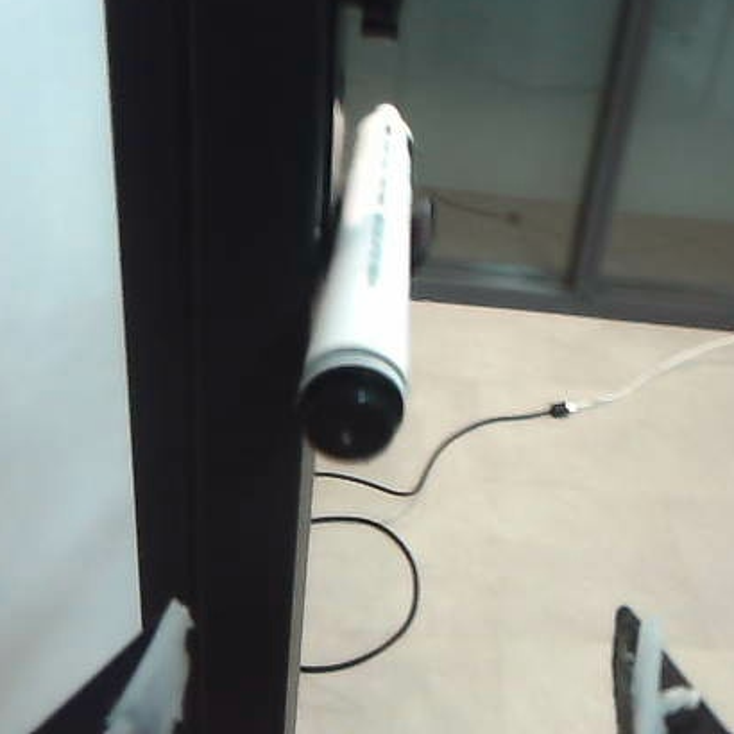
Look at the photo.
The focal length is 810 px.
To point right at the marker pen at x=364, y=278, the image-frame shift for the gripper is up.
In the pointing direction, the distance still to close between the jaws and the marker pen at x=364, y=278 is 0.053 meters.
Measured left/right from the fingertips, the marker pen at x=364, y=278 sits 0.011 meters to the left.
